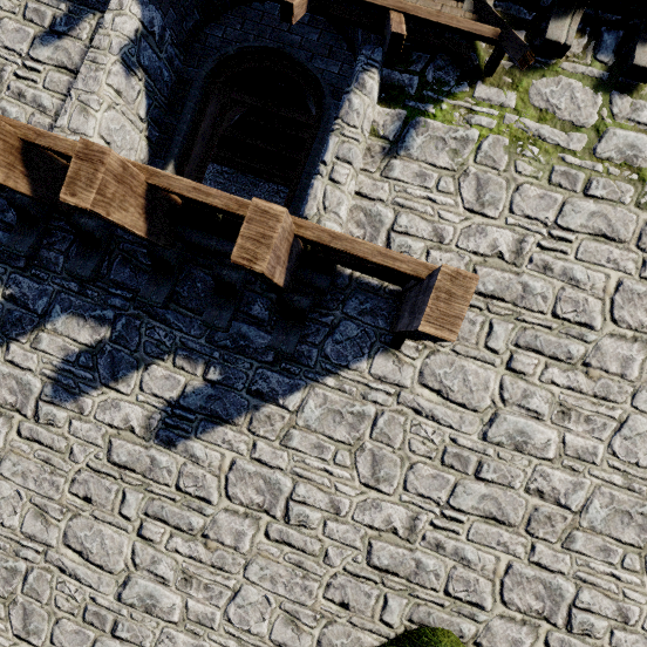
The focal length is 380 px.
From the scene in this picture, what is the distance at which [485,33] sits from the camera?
13.6 feet

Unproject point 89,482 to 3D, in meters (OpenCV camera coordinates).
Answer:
(-3.04, 2.07, 4.71)

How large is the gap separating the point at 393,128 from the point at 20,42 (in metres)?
5.06

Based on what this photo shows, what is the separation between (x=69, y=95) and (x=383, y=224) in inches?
167

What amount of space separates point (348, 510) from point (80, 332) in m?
4.11

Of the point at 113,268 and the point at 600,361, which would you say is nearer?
the point at 600,361

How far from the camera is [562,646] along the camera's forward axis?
14.3 ft

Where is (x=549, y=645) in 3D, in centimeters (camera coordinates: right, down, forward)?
(265, 379, 437)

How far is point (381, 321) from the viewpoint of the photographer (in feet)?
15.1

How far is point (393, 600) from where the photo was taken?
4.48m

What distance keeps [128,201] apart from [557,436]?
5.25m

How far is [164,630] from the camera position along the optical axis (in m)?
4.60

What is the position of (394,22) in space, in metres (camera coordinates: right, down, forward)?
(0.74, -3.15, 4.07)

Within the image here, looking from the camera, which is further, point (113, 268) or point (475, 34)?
point (113, 268)

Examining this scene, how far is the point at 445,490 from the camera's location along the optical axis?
450 cm

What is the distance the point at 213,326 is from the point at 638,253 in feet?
16.6

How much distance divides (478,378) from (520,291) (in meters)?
1.14

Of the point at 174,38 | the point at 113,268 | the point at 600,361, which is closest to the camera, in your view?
the point at 600,361

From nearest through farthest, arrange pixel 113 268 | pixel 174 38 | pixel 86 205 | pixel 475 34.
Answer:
pixel 86 205, pixel 475 34, pixel 113 268, pixel 174 38

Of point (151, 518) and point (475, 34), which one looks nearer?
point (475, 34)

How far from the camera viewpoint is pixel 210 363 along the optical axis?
15.4ft

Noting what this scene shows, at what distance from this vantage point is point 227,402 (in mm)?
4666

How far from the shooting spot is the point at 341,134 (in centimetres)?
451
